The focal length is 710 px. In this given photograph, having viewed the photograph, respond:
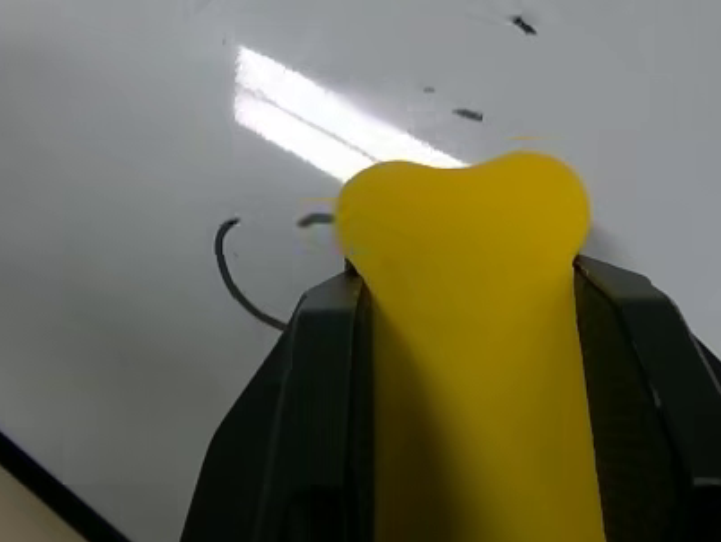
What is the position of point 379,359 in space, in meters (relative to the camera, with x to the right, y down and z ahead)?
(0.003, 0.012, 0.094)

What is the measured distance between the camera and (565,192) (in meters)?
0.10

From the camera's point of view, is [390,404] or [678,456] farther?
[390,404]

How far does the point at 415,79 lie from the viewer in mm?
123

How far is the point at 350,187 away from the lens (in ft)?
0.34

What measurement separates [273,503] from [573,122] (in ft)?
0.27

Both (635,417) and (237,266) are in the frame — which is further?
(237,266)

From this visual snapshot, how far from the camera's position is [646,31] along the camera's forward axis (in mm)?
118

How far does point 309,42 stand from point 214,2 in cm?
2.1

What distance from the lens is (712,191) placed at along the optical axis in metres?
0.11

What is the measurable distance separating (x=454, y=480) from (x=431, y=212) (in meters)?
0.04

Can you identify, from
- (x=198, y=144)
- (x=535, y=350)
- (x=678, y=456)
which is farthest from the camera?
(x=198, y=144)

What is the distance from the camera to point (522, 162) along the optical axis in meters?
0.10

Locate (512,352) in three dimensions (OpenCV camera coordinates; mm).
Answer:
(20, 11, 92)

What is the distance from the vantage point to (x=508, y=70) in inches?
4.76

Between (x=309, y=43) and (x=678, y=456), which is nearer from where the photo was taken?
(x=678, y=456)

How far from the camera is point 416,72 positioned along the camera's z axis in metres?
0.12

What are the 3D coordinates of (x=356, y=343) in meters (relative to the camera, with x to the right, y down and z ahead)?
(0.000, 0.008, 0.080)

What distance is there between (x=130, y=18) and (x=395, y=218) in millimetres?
72

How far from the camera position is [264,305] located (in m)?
0.12

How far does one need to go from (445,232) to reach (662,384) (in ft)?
0.13

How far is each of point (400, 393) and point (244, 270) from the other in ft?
0.13

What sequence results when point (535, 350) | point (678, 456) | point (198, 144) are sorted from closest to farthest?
1. point (678, 456)
2. point (535, 350)
3. point (198, 144)
